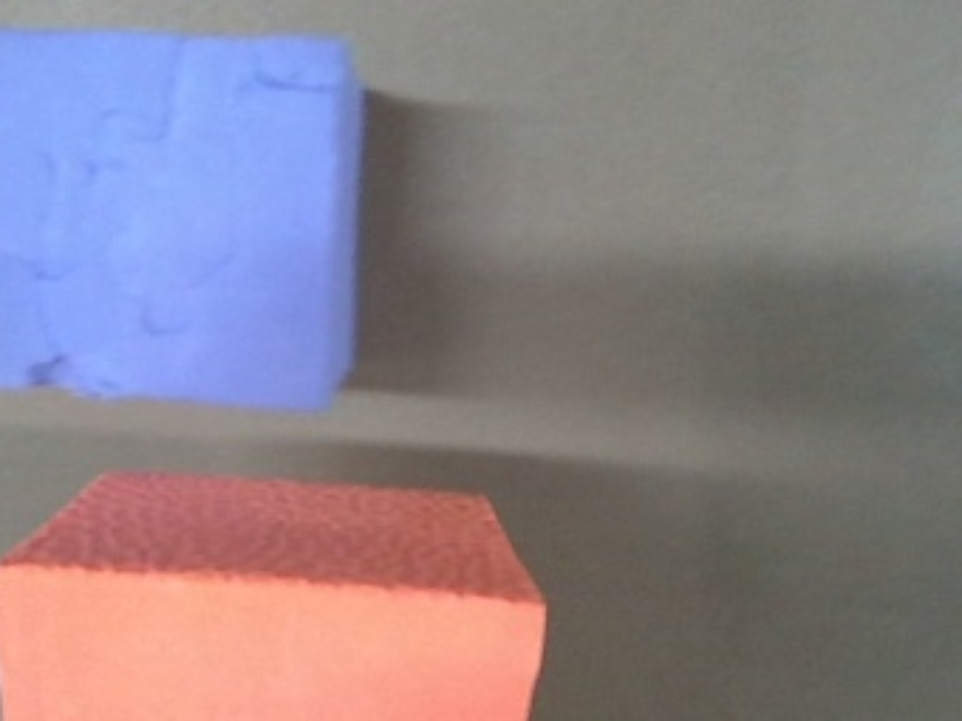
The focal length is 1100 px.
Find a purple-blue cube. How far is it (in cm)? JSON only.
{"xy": [157, 179], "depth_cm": 17.4}
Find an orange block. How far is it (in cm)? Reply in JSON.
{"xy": [264, 682], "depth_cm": 11.6}
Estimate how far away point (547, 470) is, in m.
0.238
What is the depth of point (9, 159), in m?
0.174
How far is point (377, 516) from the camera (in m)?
0.150
